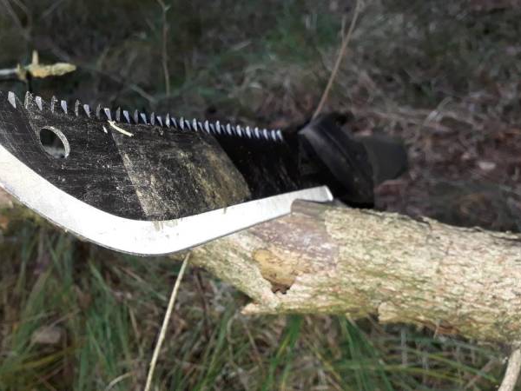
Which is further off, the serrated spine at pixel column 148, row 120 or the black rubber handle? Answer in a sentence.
Comparing how far the serrated spine at pixel column 148, row 120 and the black rubber handle are from the camera, the farther is the black rubber handle.
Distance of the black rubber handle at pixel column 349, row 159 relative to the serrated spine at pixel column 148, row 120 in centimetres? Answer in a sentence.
Measured point to point, the serrated spine at pixel column 148, row 120 and the black rubber handle at pixel column 349, row 159 are 19.9 cm apart.
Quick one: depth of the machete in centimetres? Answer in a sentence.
The estimated depth of the machete from the camera is 36.5 cm.
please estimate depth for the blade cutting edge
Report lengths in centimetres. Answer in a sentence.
In camera coordinates, the blade cutting edge has a depth of 34.4 cm.
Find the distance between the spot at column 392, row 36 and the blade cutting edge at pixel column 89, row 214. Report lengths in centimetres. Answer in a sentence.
Taking depth into account, the spot at column 392, row 36 and the blade cutting edge at pixel column 89, row 214 are 52.4 cm apart.
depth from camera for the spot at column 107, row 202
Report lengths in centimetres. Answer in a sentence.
From the viewpoint of this photo, the spot at column 107, row 202 is 34.8 cm away.
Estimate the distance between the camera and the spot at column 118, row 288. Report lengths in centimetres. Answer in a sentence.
The camera is separated from the spot at column 118, row 288 by 64.1 cm.
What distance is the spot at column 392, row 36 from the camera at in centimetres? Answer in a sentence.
The spot at column 392, row 36 sits 76.4 cm from the camera.
